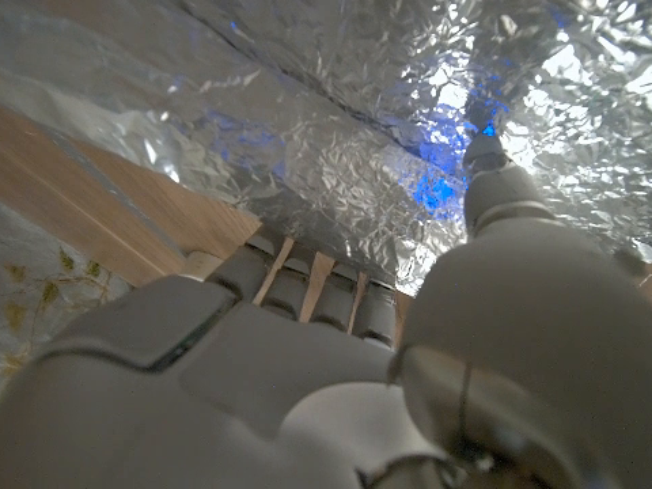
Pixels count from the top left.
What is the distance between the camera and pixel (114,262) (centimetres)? 51.7 cm
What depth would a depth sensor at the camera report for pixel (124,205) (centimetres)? 31.2 cm
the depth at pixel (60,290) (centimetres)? 49.9 cm
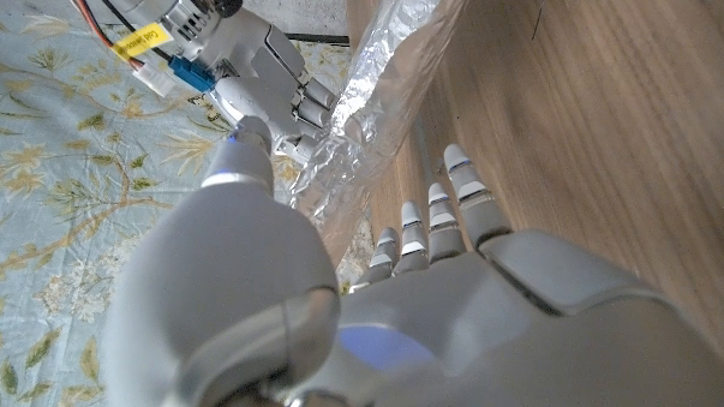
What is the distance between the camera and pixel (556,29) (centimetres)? 21.4 cm
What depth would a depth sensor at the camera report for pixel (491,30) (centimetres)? 27.6 cm
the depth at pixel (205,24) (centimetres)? 20.1 cm
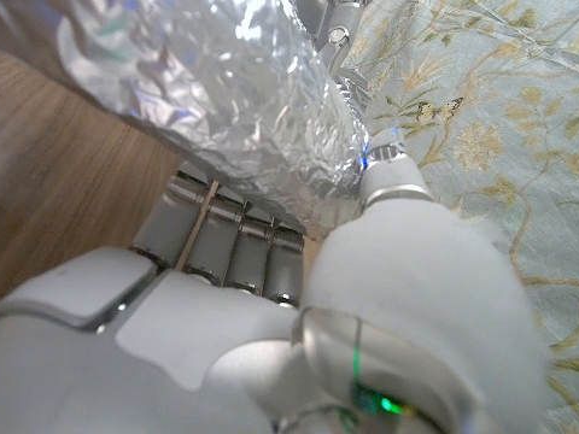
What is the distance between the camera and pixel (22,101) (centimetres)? 19.4 cm
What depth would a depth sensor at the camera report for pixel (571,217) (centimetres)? 40.4 cm
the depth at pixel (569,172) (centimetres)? 42.4 cm
